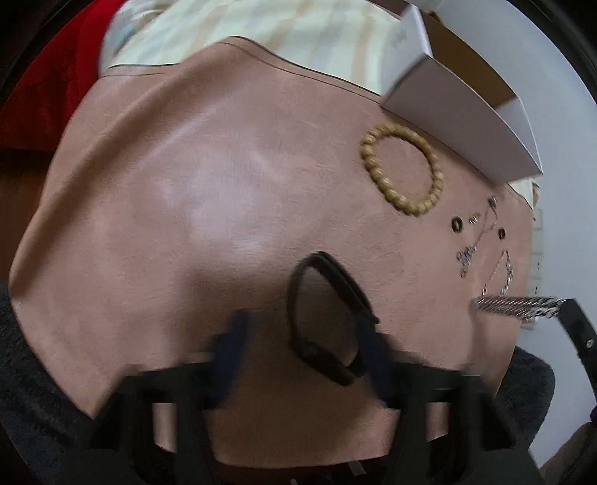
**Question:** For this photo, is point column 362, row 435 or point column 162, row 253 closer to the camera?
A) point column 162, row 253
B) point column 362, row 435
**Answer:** A)

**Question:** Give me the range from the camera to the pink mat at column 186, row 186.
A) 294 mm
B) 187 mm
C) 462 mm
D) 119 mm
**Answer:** D)

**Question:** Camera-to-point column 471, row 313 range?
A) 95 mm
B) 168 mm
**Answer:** B)

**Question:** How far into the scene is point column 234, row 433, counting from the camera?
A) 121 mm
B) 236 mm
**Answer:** A)

